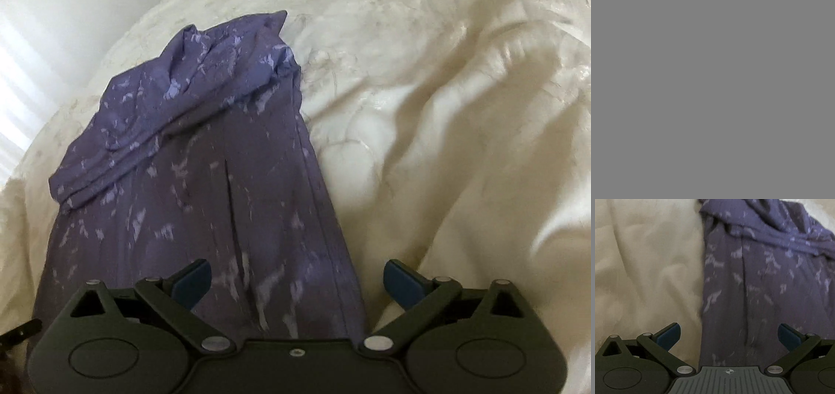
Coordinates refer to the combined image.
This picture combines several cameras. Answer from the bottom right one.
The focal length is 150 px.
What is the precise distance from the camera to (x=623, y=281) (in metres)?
0.159

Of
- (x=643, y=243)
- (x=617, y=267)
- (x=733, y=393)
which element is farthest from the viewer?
(x=643, y=243)

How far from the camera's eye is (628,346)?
0.084 metres

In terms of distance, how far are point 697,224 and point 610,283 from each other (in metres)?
0.173

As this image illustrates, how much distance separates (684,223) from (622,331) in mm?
194

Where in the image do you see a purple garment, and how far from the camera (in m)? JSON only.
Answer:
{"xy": [762, 275], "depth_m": 0.209}

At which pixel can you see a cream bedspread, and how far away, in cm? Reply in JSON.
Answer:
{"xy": [628, 255], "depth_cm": 18.1}

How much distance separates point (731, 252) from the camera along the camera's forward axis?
0.725ft

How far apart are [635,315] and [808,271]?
280 millimetres

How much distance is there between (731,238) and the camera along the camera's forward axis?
240 millimetres

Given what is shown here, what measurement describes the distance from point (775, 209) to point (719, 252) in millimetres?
222

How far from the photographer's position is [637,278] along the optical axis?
0.174m

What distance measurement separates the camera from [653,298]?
0.562ft

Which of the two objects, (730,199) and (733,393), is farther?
(730,199)

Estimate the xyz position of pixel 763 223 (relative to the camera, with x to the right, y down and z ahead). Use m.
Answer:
(0.102, -0.155, 0.292)

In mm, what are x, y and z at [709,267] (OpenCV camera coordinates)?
(-7, -37, 199)

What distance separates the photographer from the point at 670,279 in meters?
0.189

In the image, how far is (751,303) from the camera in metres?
0.182
